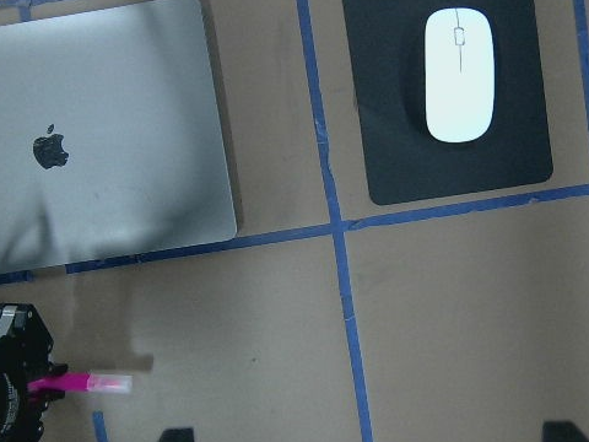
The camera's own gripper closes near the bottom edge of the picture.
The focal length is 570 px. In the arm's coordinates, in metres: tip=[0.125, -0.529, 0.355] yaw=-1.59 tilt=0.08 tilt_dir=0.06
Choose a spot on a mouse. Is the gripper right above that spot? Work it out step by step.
Mouse: pixel (458, 32)
Where the gripper would land: (342, 288)
Offset right in the picture ≈ 0.100 m
Offset up in the picture ≈ 0.214 m
Picture right, in the arm's axes = (cos(yaw), sin(yaw)) = (cos(-1.59), sin(-1.59)) = (-0.019, -1.000)
Picture up, in the arm's axes = (-sin(yaw), cos(yaw)) = (1.000, -0.019)
Move = offset right × picture right + offset up × picture up = 0.100 × (-0.019, -1.000) + 0.214 × (1.000, -0.019) = (0.212, -0.104) m
Target = tip + move = (0.125, -0.529) + (0.212, -0.104) = (0.337, -0.633) m
Length of the move = √(0.212² + (-0.104)²) = 0.236 m
Lined up (within 0.02 m)? 0.236 ≥ 0.02, so no
